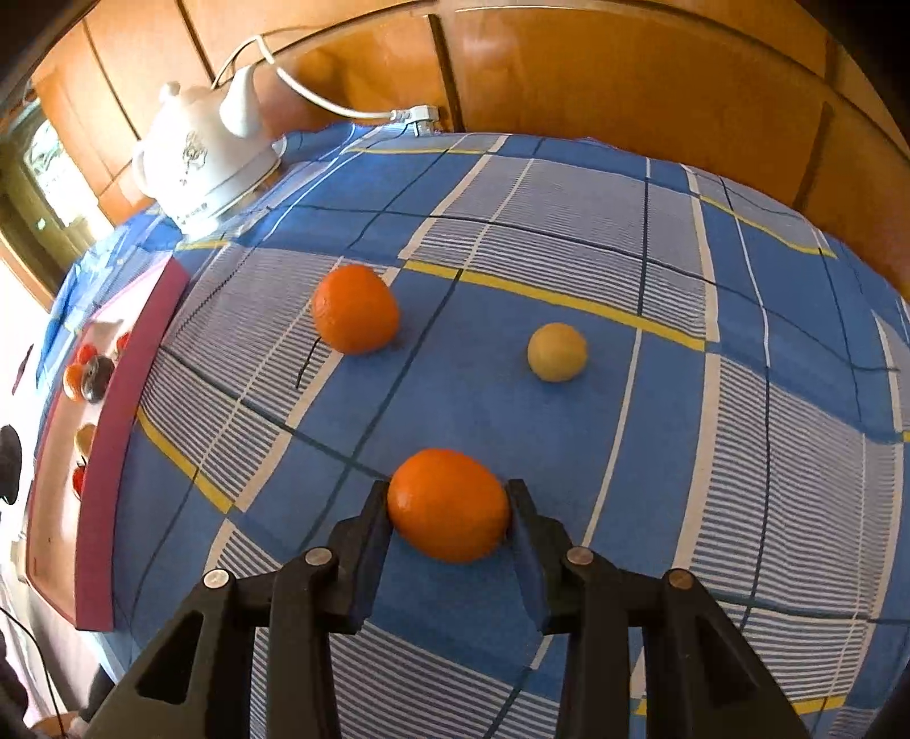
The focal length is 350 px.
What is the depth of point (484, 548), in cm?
9.9
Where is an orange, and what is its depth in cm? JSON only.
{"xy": [447, 503], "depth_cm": 9.6}
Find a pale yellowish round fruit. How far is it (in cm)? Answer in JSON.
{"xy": [557, 350], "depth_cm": 12.8}
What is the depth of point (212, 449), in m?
0.148
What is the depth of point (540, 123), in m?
0.265
